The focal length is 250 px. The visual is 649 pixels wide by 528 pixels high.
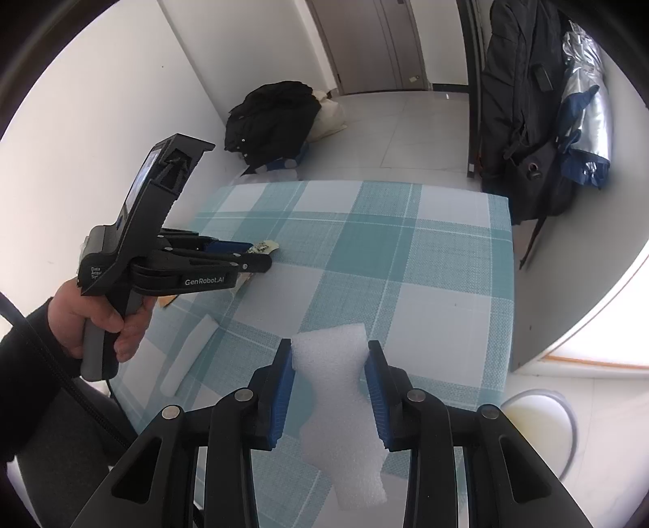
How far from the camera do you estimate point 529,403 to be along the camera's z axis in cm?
27.7

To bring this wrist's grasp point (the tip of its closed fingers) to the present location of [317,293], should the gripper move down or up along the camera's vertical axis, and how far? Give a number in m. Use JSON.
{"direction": "up", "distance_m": 0.026}

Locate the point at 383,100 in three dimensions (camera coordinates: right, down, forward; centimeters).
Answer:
(41.8, -147.4, 160.6)

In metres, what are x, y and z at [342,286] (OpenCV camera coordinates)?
(0.010, 0.004, 0.215)

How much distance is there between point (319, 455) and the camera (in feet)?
0.300

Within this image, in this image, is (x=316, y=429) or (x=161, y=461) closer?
(x=161, y=461)

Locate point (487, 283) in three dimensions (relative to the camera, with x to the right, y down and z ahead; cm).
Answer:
(12.6, 0.1, 17.3)

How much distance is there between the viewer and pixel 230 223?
12.72 inches

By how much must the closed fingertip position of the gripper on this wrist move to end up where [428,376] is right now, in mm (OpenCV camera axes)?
(66, 28, 25)

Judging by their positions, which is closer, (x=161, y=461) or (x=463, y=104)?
(x=161, y=461)

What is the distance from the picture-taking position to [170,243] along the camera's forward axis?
0.195 m

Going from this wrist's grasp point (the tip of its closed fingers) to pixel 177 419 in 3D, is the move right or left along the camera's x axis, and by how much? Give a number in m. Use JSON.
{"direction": "left", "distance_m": 0.050}

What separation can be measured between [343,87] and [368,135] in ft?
3.959

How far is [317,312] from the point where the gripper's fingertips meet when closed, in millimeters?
82

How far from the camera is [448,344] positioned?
0.528 ft

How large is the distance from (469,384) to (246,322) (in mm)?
196

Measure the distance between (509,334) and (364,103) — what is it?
2094 millimetres

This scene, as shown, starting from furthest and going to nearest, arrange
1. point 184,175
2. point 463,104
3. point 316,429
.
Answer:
point 463,104, point 184,175, point 316,429

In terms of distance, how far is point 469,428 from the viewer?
0.062m

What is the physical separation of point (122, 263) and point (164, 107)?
1116 mm

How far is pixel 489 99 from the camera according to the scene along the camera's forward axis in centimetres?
22.4

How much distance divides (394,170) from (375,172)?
84 millimetres

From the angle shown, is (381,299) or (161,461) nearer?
(161,461)

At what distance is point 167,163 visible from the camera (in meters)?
0.116

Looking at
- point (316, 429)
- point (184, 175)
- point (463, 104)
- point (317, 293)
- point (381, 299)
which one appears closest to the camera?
point (316, 429)

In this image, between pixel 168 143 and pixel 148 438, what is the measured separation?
0.498 feet

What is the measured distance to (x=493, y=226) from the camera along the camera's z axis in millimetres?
199
